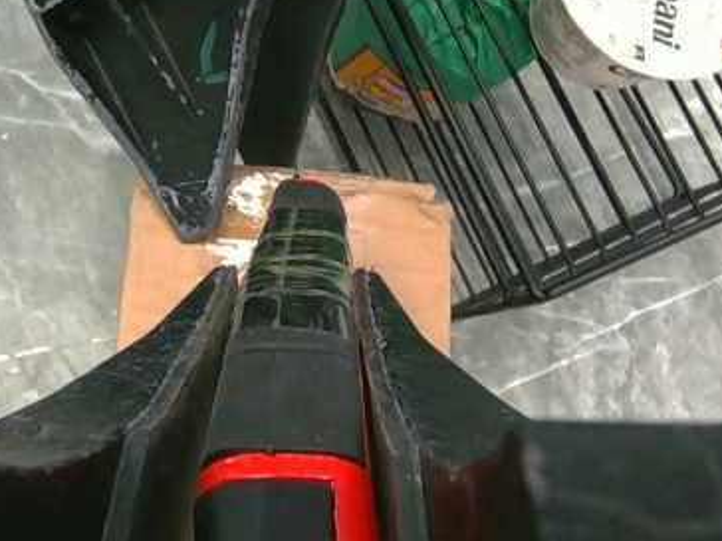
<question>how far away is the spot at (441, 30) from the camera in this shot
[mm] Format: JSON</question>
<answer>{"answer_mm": 364}</answer>
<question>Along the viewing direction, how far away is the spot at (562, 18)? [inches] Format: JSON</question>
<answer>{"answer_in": 12.3}</answer>
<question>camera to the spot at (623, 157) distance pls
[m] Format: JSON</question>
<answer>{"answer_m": 0.516}</answer>
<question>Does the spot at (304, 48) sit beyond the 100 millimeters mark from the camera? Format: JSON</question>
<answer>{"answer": true}</answer>
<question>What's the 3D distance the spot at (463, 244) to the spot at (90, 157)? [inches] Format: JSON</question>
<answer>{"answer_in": 9.1}</answer>
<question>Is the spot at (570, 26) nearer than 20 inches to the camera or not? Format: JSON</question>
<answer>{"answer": true}</answer>
